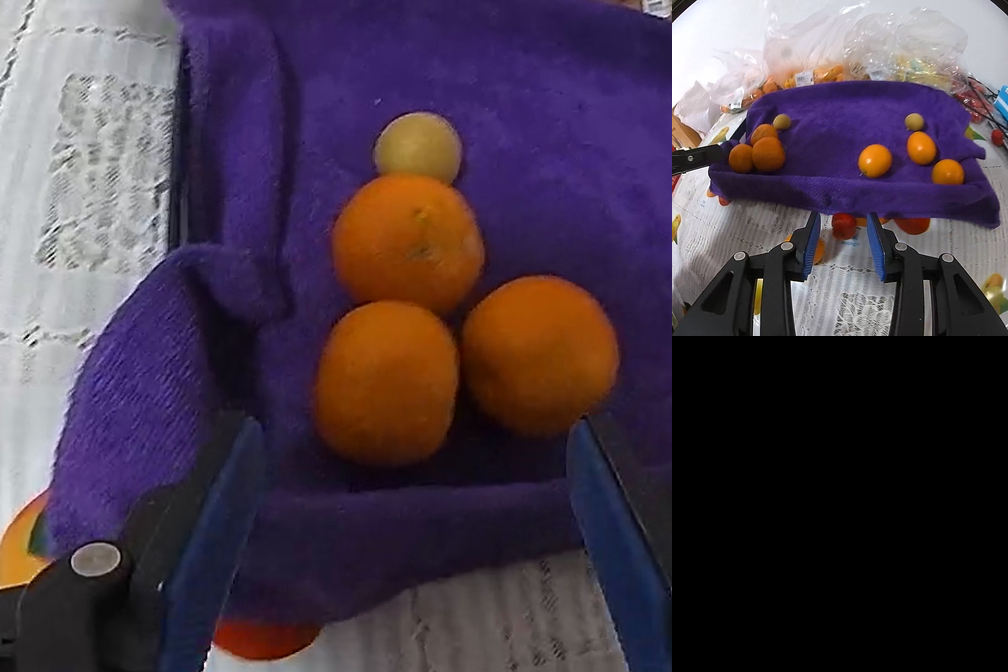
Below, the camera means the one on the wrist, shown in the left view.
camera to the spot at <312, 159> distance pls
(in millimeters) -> 216 millimeters
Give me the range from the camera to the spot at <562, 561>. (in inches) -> 7.2 inches
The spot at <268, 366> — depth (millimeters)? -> 181 millimeters
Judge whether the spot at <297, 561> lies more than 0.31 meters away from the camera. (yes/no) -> No
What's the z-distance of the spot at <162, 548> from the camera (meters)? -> 0.084 meters
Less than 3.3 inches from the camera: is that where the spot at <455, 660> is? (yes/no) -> No
